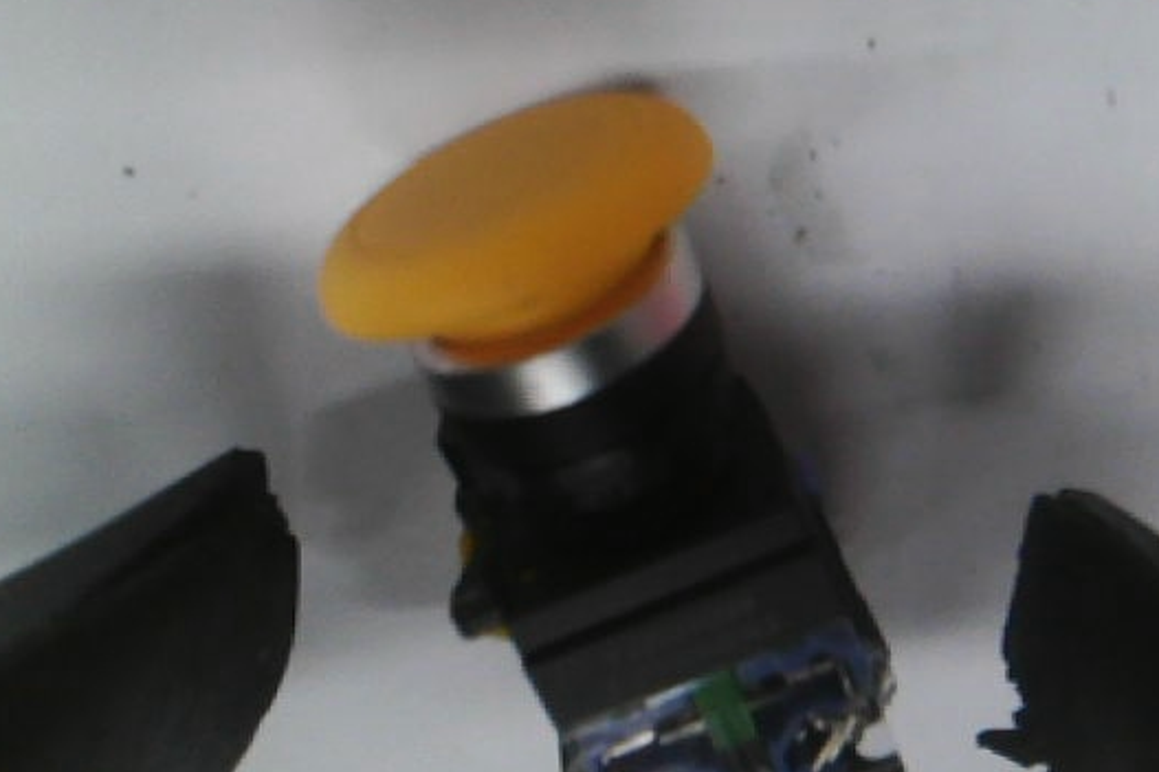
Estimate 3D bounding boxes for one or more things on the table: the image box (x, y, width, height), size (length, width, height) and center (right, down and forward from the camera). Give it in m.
orange push button switch: [319, 92, 394, 256], [0.037, 0.015, 0.026], [-0.005, -0.017, 0.104] m

